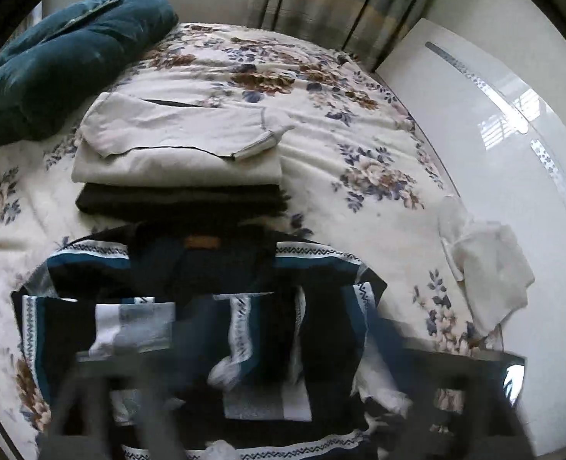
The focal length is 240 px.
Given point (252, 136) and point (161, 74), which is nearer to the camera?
point (252, 136)

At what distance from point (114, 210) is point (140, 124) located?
138 mm

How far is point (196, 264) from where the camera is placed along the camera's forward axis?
285 millimetres

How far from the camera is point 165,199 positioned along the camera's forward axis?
29.1 cm

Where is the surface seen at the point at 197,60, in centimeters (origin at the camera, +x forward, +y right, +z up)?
(52.3, -25.3, 49.5)

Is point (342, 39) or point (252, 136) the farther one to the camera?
point (342, 39)

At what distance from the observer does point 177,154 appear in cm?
29.1

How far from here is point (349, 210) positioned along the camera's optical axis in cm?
45.7

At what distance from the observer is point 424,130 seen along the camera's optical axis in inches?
31.94

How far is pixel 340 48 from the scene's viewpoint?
1.08 meters

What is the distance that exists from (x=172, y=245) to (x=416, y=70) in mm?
1304

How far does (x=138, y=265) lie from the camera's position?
0.26m

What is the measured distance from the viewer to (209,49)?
0.58 metres

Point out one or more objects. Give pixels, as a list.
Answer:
- bed [362, 173]
- striped sweater [208, 312]

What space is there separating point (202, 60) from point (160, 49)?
0.21 metres

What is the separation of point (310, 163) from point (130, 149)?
344 mm

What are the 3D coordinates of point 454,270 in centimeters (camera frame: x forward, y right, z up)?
(45.6, 41.7, -9.8)

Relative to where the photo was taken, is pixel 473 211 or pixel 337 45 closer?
pixel 473 211
